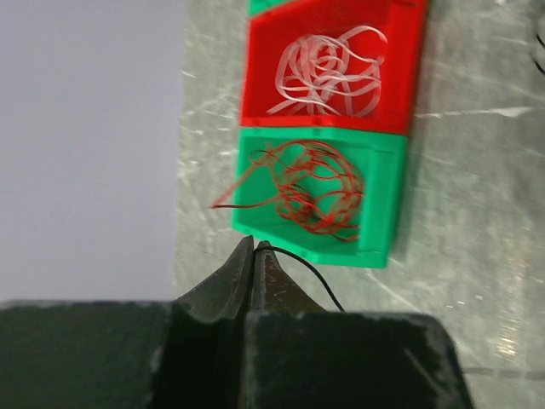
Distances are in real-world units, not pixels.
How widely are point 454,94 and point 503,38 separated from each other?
49 mm

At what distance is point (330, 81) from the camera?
0.360 meters

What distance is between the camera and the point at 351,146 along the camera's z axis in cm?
34.5

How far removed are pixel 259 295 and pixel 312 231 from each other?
0.283m

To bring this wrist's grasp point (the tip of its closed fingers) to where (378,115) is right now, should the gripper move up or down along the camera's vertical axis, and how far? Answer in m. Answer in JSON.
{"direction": "up", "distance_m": 0.096}

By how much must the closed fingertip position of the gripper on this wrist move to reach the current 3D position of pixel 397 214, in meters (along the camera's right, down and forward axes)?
(0.123, -0.011, 0.160)

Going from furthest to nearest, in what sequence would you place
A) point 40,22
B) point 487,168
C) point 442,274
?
point 40,22, point 442,274, point 487,168

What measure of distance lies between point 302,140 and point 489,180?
0.162 metres

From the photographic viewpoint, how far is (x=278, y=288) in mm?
90

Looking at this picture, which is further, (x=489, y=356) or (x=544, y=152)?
(x=489, y=356)

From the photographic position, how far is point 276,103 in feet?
1.293

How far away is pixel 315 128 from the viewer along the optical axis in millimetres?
298

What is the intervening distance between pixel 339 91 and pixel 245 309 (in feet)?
1.057

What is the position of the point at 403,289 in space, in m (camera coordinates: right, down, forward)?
(0.127, 0.080, 0.320)

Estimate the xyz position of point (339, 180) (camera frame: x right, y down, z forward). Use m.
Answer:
(0.075, -0.029, 0.366)

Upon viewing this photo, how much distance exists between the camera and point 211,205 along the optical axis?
59.6 centimetres

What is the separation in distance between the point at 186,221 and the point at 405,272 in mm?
471

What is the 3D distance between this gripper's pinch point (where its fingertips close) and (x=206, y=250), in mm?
483

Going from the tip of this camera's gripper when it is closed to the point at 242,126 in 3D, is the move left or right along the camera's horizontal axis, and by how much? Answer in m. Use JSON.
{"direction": "left", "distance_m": 0.027}

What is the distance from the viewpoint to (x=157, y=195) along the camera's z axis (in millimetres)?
692

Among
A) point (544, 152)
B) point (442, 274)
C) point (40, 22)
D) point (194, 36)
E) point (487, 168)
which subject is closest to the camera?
point (544, 152)

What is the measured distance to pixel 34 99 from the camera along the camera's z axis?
0.539 m

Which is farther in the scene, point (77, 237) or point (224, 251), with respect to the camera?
point (77, 237)

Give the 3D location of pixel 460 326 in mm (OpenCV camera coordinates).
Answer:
(161, 102, 281)

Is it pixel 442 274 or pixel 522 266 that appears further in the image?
pixel 442 274

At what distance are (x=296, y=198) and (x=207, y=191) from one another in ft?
0.885

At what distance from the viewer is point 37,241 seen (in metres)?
0.571
